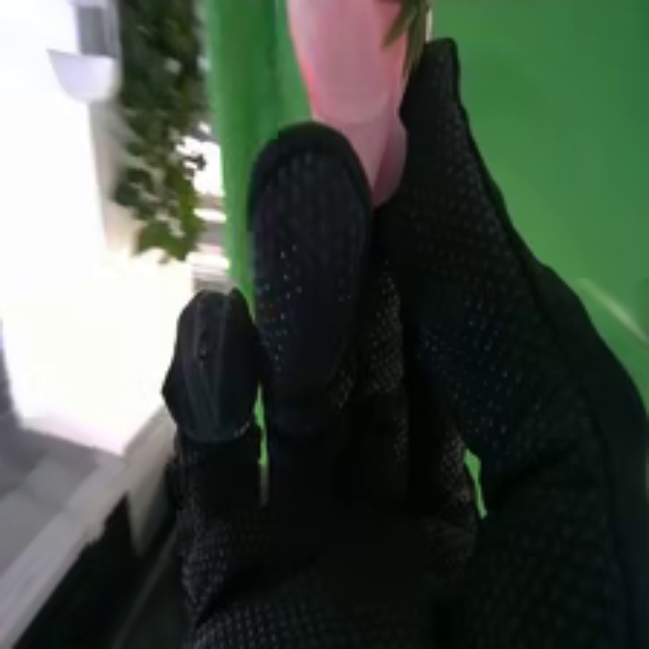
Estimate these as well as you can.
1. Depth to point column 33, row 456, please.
Approx. 266.7 centimetres.
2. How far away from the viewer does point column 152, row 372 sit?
Approx. 266.7 centimetres.
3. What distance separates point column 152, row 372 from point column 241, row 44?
Approx. 205.8 centimetres.
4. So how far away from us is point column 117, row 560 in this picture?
Approx. 253.3 centimetres.
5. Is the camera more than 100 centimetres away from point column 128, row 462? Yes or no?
Yes.
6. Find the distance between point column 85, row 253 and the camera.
Approx. 215.8 centimetres.
